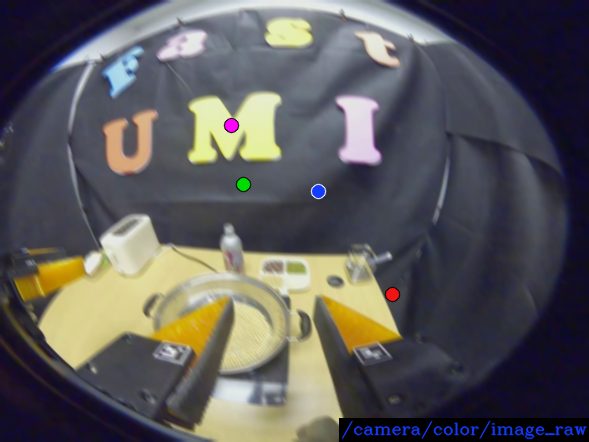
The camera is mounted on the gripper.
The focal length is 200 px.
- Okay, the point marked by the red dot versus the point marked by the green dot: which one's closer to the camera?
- The point marked by the green dot.
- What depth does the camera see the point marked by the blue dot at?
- 0.695m.
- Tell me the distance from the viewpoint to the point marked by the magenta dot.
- 0.588m.
